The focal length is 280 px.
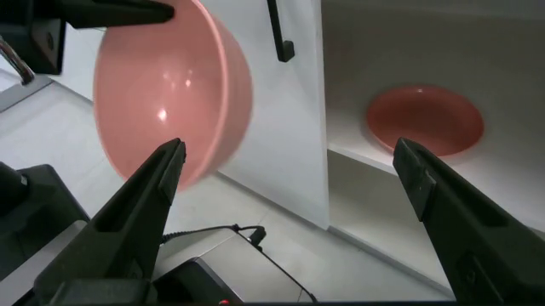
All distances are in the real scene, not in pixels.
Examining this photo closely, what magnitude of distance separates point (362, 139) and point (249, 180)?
362mm

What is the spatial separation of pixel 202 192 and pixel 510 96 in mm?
844

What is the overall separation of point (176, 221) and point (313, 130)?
2.203 ft

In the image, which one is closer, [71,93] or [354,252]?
[354,252]

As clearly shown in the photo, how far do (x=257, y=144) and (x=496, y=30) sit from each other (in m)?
0.541

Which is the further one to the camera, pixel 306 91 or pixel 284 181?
pixel 284 181

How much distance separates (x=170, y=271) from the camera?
1.889 feet

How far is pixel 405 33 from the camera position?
61.5 centimetres

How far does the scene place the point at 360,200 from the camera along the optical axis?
69.7 cm

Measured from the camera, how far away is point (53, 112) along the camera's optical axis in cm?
148.6

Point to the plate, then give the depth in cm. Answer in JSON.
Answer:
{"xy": [425, 119], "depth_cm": 45.6}

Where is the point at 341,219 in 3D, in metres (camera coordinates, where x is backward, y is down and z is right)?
(-0.684, 0.161, 0.170)

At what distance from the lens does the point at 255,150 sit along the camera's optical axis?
0.594 metres

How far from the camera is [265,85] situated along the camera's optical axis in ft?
1.376

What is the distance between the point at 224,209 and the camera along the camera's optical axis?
2.974 feet

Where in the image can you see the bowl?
[170,85]

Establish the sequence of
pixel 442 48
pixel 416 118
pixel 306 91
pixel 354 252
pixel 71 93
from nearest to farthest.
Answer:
pixel 306 91
pixel 416 118
pixel 442 48
pixel 354 252
pixel 71 93

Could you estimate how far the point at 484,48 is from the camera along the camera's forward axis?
1.788 ft

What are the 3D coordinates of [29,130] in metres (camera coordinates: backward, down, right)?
(-1.435, -0.124, -1.260)
